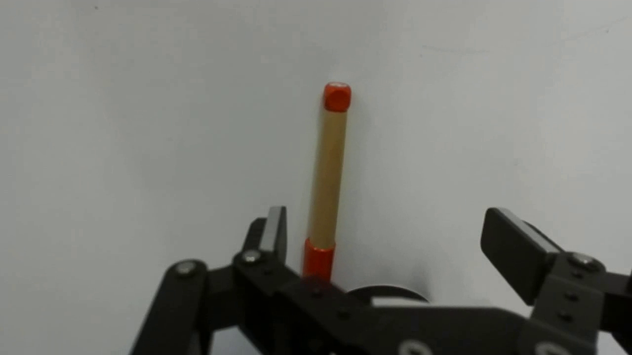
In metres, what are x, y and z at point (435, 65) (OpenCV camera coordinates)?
(0.054, -0.051, 0.164)

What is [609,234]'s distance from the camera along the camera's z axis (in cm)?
20.2

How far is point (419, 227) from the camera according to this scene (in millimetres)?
202

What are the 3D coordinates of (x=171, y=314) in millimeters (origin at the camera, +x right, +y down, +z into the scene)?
(-36, 34, 90)

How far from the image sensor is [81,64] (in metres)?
0.167

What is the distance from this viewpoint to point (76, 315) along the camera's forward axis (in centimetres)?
23.8

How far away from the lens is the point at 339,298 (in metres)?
0.090

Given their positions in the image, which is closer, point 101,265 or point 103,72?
point 103,72

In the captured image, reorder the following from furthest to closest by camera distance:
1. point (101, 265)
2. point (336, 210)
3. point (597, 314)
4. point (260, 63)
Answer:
1. point (101, 265)
2. point (336, 210)
3. point (260, 63)
4. point (597, 314)

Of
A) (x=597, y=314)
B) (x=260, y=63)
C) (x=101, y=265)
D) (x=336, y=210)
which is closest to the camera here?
(x=597, y=314)

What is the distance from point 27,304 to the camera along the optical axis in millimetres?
235

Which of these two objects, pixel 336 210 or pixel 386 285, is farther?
pixel 386 285

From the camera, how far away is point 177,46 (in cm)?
16.2

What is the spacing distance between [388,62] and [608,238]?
0.530 feet

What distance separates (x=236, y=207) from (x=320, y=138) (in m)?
0.061

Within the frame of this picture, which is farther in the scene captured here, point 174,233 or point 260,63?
point 174,233

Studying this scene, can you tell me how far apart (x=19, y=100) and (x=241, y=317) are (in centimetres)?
15.7

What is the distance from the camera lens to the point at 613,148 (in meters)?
0.179

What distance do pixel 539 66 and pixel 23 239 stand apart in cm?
28.8

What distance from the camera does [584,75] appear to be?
164 mm

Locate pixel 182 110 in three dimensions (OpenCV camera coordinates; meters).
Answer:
(-0.064, -0.033, 0.175)

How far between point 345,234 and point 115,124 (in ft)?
0.435

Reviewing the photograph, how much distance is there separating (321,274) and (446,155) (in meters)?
0.094
